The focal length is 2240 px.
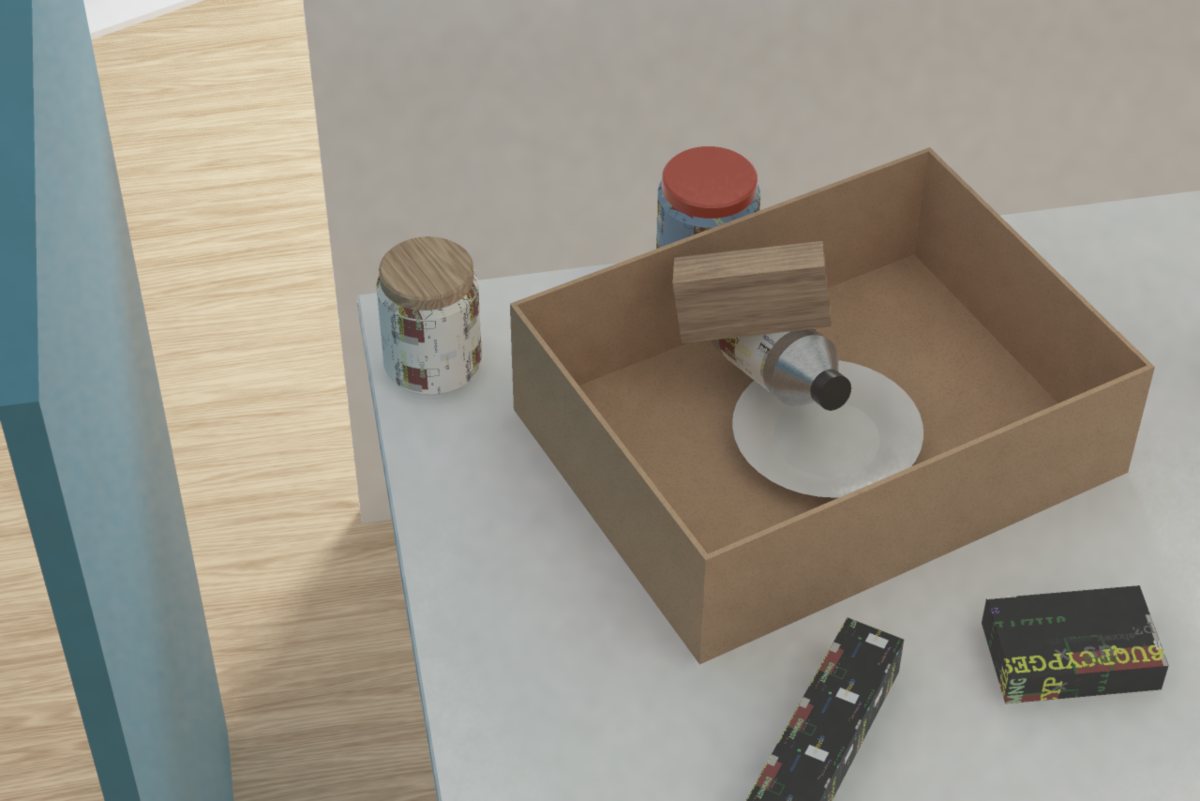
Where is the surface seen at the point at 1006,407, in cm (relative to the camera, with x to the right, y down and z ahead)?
(33.5, 0.6, 184.2)

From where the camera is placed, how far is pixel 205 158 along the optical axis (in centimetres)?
301.6

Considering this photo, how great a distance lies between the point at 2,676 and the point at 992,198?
118.0cm

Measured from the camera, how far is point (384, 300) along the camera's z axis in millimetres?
1798

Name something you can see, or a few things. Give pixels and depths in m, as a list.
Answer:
- bottle [791,366]: 1.758 m
- jar [429,315]: 1.786 m

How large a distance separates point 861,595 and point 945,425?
7.66 inches

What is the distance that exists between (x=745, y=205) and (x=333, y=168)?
522 millimetres

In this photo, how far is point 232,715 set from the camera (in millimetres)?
2376

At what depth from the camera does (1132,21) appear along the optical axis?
2.24 meters

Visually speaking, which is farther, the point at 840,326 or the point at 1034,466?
the point at 840,326

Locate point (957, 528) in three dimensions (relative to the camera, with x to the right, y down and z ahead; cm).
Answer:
(27.5, 9.8, 171.9)

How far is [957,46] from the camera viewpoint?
7.299ft

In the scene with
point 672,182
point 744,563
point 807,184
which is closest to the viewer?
point 744,563

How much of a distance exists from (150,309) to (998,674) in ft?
4.86

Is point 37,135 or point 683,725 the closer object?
point 37,135

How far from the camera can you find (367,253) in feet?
7.46

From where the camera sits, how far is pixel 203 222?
2926 mm

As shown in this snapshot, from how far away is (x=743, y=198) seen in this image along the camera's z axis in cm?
183.0
